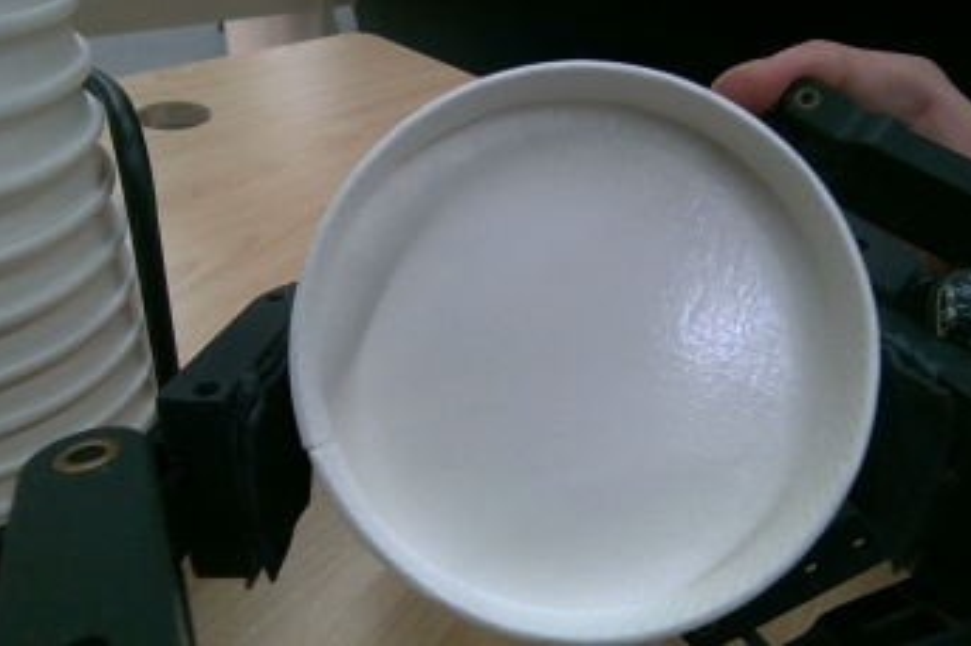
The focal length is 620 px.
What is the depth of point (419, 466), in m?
0.08
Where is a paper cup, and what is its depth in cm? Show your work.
Pixel: (585, 342)
Opposite edges: (292, 352), (876, 352)
Span in pixels = 876 - 292 = 584 px
Actual span: about 7.2 cm
Depth = focal length * actual span / span in pixels = 620 * 7.2 / 584 = 7.6 cm
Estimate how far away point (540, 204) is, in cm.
8.5
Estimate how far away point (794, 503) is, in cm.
7.6
